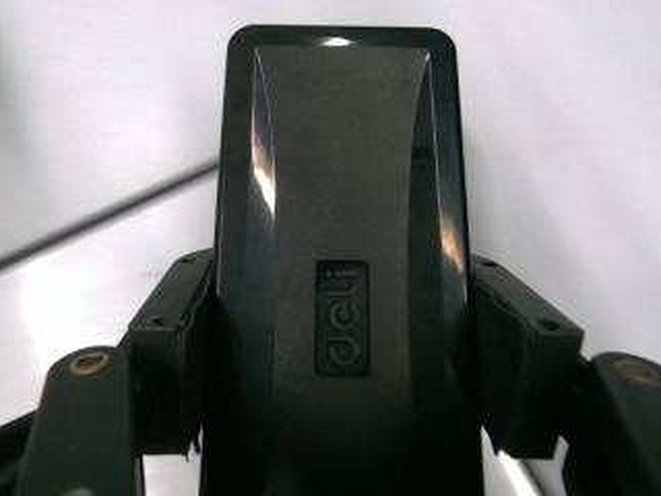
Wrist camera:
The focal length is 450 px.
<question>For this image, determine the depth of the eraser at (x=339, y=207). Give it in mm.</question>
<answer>80</answer>
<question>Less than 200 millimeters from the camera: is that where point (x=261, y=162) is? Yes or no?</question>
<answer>yes</answer>
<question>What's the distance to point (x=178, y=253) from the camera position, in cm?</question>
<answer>11.2</answer>
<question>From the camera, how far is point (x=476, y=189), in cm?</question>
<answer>13.2</answer>
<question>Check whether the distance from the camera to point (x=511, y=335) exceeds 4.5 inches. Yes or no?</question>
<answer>no</answer>
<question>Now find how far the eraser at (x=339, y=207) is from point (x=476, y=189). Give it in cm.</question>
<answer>6.6</answer>
